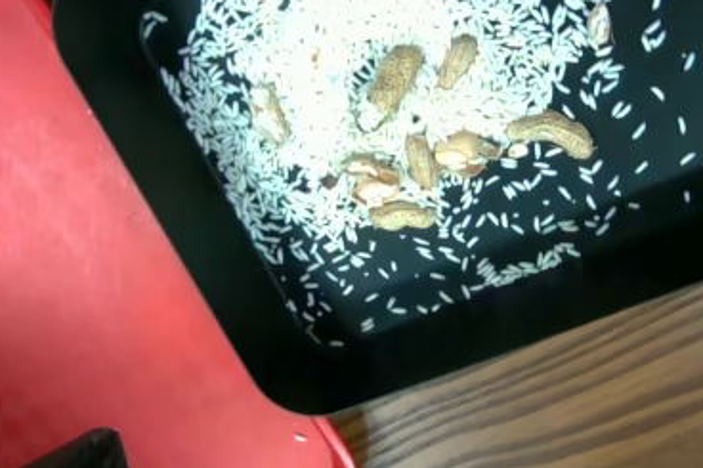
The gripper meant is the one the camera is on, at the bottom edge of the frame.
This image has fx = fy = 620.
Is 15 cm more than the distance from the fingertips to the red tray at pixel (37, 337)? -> no
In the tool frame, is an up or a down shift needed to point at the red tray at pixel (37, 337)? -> down
